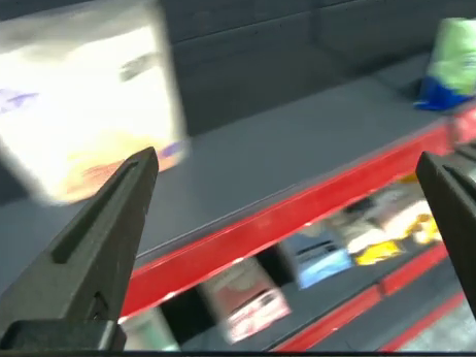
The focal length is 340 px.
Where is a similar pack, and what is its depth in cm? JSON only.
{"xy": [69, 99], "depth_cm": 29.3}
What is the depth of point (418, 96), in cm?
47.0
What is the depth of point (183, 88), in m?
0.52
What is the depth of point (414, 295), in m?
1.08
